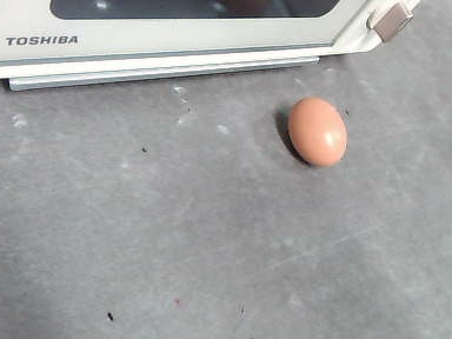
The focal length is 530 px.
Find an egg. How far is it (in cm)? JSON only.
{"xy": [318, 132], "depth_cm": 42.2}
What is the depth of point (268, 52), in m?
0.431
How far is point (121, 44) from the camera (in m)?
0.337
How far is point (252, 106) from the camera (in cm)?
44.5
